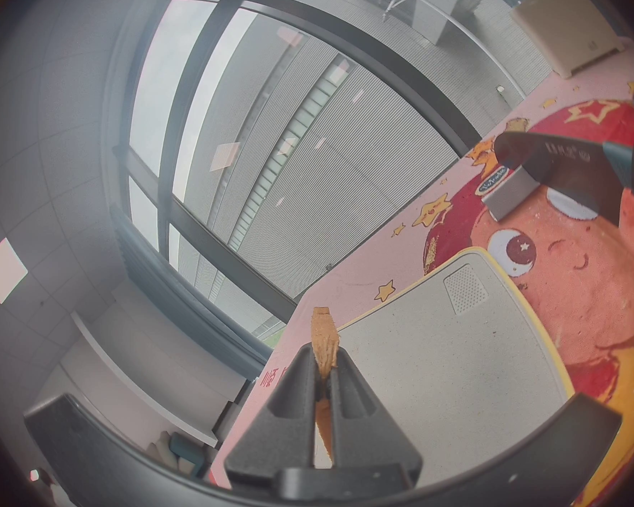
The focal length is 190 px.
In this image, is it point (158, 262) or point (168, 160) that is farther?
point (158, 262)

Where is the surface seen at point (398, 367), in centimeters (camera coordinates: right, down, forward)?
(6.7, 9.6, 13.3)

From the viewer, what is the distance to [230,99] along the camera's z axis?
755 millimetres

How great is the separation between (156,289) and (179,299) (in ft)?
1.97

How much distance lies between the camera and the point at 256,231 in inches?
45.00

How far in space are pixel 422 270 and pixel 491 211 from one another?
102mm

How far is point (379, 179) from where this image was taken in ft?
2.39

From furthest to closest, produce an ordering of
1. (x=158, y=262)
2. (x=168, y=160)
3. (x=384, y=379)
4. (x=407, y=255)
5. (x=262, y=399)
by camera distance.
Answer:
(x=158, y=262)
(x=168, y=160)
(x=262, y=399)
(x=407, y=255)
(x=384, y=379)

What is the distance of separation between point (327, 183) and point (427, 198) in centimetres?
57.1

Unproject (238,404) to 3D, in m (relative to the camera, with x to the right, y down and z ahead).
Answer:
(-1.333, 2.521, 2.447)

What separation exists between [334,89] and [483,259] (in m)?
0.81

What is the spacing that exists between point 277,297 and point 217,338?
898 millimetres

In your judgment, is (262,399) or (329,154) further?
(329,154)

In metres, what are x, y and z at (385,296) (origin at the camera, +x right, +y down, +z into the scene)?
(0.089, 0.057, 0.233)

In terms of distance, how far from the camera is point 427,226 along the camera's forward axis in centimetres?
25.6

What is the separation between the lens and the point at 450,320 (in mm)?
121

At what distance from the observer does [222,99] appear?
76.8cm

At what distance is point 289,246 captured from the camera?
43.51 inches

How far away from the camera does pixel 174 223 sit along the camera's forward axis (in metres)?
1.19

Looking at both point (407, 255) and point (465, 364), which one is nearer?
point (465, 364)

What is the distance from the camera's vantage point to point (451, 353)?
0.10 m

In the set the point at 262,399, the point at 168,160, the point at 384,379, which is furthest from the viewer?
the point at 168,160

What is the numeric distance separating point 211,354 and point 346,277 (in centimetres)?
306.2
